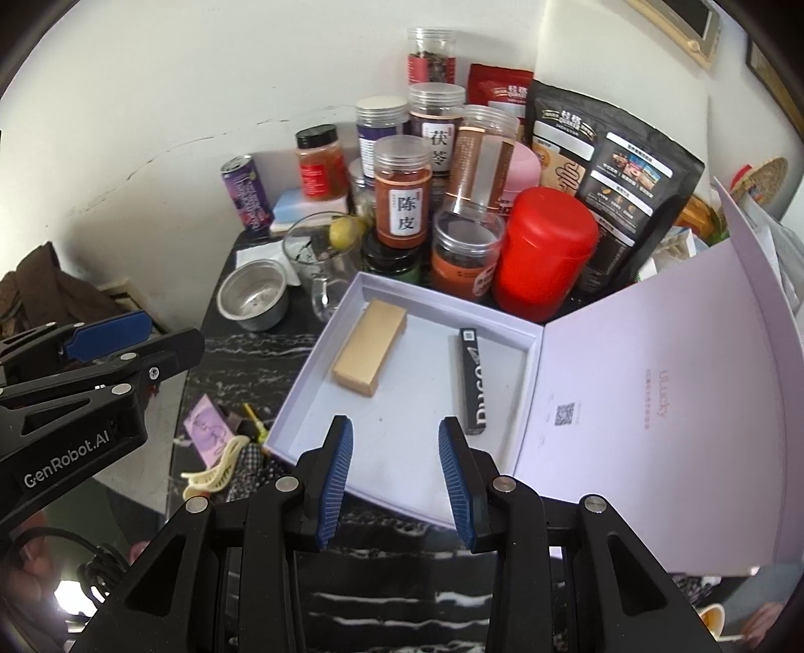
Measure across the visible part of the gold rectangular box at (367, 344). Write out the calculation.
Actual size ≈ 4.7 cm
Edges: (349, 336), (388, 354)
Apparent size = sqrt((388 - 349)^2 + (354 - 336)^2) = 43 px
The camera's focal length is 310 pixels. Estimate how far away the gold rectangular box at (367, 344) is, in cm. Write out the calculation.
Distance from the camera = focal length * actual size / apparent size = 310 * 4.7 / 43 = 33.9 cm
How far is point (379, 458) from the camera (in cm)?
30.3
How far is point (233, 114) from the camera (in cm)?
32.3
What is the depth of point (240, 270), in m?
0.378
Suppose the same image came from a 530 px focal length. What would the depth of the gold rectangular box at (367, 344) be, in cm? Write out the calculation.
Distance from the camera = focal length * actual size / apparent size = 530 * 4.7 / 43 = 57.9 cm
